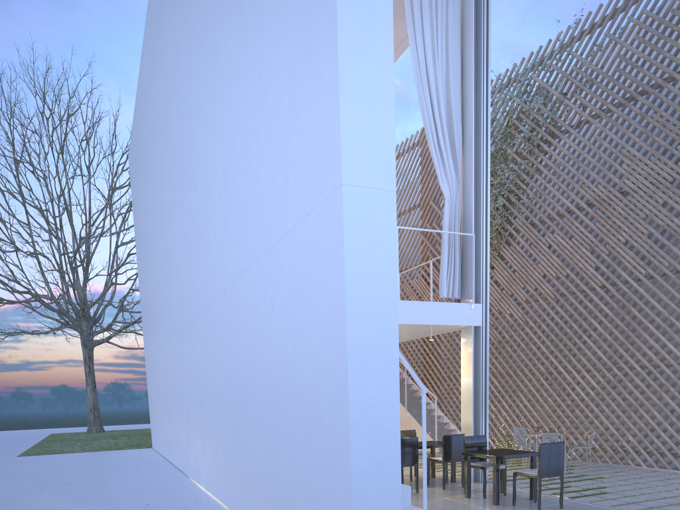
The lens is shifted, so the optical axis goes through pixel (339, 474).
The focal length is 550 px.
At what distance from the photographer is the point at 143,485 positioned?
4935mm

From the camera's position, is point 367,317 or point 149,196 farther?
point 149,196

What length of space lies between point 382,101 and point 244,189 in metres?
1.16

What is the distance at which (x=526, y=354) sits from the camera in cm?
606

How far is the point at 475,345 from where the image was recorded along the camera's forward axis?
4.29 metres

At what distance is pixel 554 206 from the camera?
18.3ft

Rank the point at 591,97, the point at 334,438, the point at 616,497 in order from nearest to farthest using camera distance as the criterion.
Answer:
the point at 334,438 < the point at 616,497 < the point at 591,97

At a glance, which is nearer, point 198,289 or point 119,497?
point 198,289

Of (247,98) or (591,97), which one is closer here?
(247,98)

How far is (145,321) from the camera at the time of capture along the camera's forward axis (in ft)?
26.0

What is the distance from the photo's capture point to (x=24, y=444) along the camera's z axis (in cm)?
1060

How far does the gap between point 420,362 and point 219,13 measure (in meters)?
5.15

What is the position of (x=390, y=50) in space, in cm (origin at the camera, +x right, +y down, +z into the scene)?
(16, -132, 170)

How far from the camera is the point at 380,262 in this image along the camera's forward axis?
1772 millimetres

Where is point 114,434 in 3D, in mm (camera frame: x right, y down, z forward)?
(-5301, -942, 12847)

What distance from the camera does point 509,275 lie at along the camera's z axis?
6.08m

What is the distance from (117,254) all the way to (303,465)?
1458cm

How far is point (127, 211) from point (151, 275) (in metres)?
8.40

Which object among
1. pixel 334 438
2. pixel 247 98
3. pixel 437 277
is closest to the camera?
pixel 334 438

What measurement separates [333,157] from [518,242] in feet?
16.2

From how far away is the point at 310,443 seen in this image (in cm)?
215

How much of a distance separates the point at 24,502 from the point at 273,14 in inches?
144

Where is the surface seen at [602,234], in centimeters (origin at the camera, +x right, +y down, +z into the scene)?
(244, -223, 508)
